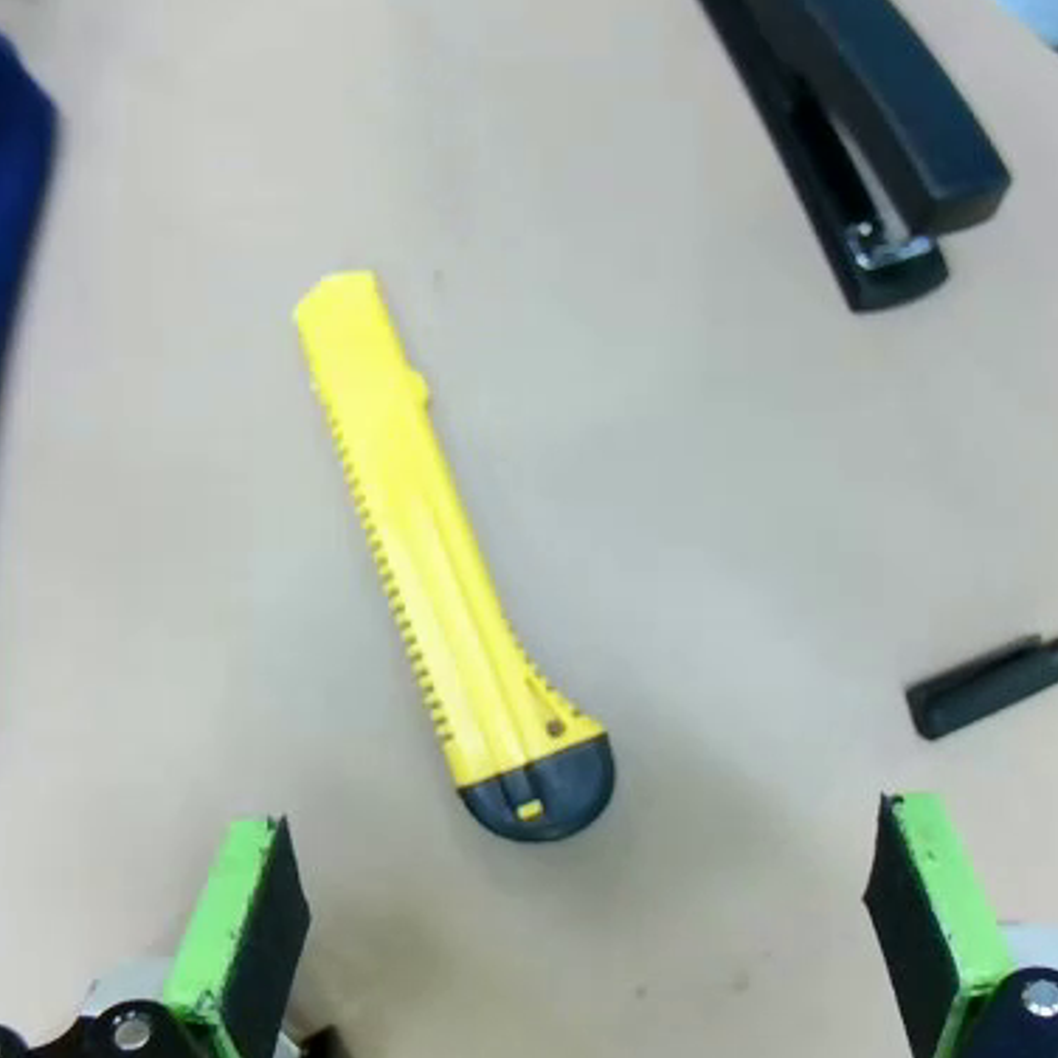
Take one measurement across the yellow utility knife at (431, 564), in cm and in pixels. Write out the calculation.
Actual size ≈ 14.2 cm
Edge pixels: (300, 305), (568, 834)
Size in pixels = √((568 - 300)² + (834 - 305)²) = 593 px
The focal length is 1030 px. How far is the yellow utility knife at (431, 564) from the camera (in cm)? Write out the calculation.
Depth = focal length × actual size / size in pixels = 1030 × 14.2 / 593 = 24.7 cm
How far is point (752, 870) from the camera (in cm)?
24.5
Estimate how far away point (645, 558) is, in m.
0.250
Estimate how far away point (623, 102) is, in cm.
26.2
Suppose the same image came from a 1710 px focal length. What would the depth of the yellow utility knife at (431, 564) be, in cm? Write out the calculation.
Depth = focal length × actual size / size in pixels = 1710 × 14.2 / 593 = 40.9 cm
